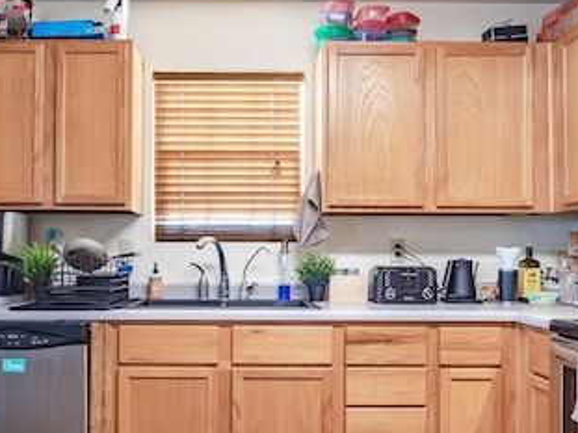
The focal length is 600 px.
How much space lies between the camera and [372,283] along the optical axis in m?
3.09

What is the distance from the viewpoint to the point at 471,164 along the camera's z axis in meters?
2.94

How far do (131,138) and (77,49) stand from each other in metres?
0.48

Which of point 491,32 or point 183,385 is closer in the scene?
point 183,385

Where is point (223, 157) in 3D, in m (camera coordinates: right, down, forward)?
(-0.35, -0.31, 3.28)

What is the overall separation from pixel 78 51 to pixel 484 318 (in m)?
2.20

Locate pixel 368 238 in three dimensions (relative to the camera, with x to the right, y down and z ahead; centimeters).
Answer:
(42, 13, 322)

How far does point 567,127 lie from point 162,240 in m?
2.04

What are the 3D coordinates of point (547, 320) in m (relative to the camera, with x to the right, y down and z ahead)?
(0.96, 0.39, 2.25)

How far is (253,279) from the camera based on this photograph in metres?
3.19

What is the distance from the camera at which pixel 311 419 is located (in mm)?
2477

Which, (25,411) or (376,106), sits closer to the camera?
(25,411)

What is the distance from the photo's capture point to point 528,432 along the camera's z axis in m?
2.42

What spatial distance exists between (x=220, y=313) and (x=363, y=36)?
60.0 inches

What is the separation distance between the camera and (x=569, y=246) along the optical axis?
10.2 ft

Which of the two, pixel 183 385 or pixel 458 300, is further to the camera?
pixel 458 300

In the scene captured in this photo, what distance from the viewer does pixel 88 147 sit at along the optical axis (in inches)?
112

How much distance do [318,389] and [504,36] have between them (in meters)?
1.92

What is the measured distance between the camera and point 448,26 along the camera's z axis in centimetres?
334

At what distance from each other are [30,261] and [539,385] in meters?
2.27

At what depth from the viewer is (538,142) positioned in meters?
2.95
